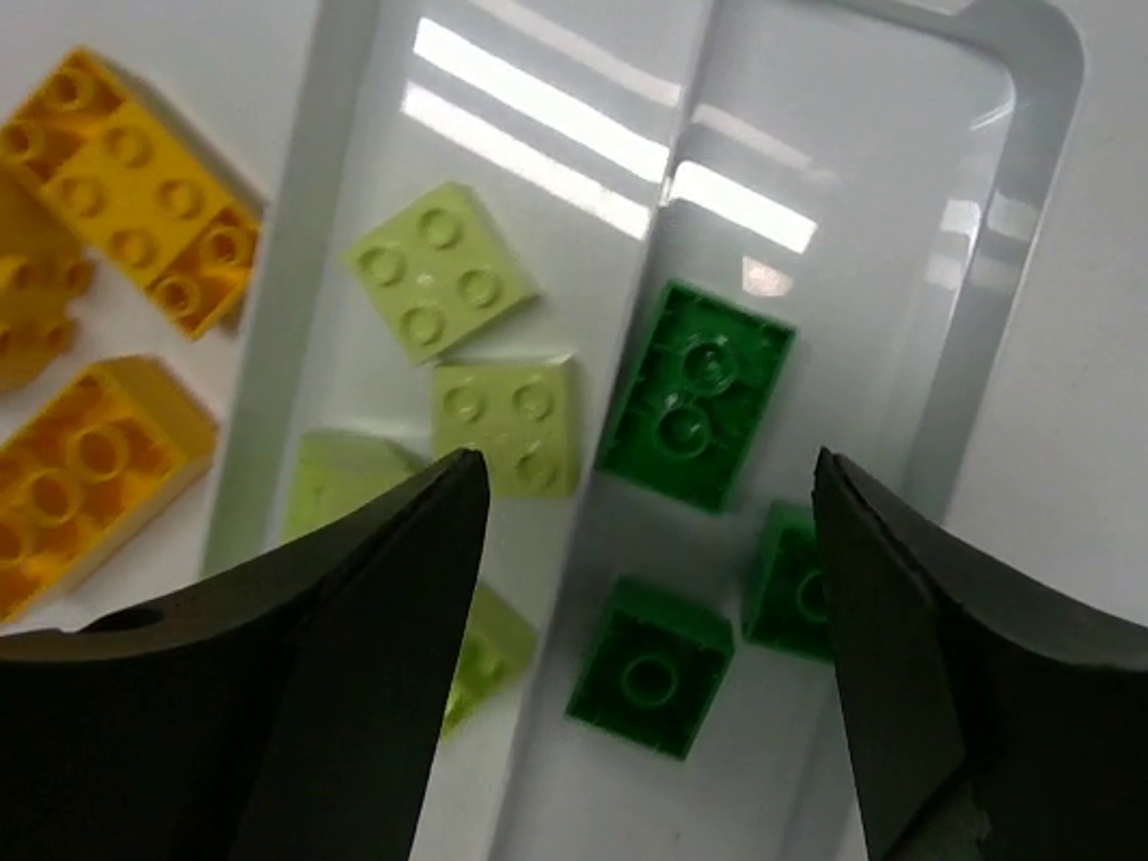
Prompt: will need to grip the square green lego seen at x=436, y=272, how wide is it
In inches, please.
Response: 1.3 inches

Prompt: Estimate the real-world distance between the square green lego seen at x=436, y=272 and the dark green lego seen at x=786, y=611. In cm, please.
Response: Straight line: 11.3 centimeters.

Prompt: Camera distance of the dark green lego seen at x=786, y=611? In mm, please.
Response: I'd estimate 200 millimeters.

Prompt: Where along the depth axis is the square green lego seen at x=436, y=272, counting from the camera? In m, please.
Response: The camera is 0.192 meters from the square green lego seen at x=436, y=272.

